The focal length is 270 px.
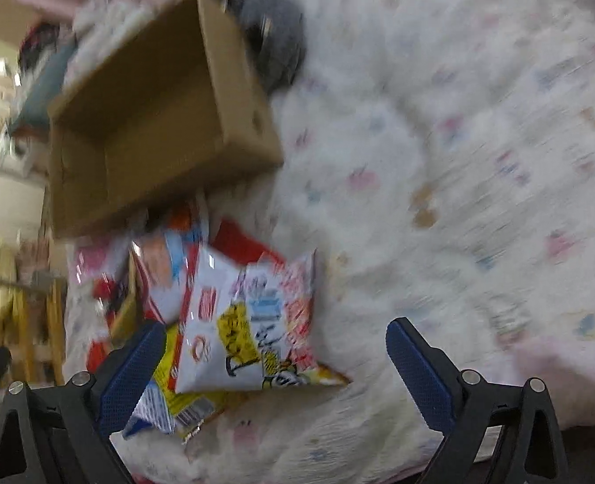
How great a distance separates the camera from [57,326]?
0.98m

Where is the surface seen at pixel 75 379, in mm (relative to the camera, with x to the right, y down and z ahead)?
(-66, 42, 54)

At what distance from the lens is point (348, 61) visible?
219mm

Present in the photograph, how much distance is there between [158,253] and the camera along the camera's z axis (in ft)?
0.66

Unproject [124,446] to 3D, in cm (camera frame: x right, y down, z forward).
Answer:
(-21.3, 26.1, 21.8)

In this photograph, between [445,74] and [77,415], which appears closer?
[77,415]

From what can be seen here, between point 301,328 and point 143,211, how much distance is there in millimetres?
192

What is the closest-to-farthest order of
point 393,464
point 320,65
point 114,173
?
point 393,464 < point 320,65 < point 114,173

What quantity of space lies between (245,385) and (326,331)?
0.211 ft

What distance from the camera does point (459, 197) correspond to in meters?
0.16

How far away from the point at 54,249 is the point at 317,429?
2376 millimetres

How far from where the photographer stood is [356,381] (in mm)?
151

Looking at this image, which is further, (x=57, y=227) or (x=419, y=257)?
(x=57, y=227)

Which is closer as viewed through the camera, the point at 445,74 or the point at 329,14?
the point at 445,74

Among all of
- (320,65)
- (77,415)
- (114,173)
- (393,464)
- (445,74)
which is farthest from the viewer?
(114,173)

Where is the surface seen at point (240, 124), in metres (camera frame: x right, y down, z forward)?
(-0.039, -0.084, 0.179)

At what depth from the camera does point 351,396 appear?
5.82 inches

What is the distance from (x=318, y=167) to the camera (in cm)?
21.0

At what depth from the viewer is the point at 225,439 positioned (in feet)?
0.57

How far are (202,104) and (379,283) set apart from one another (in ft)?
0.85

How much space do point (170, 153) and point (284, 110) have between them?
5.60 inches

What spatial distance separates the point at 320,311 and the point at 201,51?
1.001 feet

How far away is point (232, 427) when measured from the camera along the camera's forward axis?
17.6 centimetres
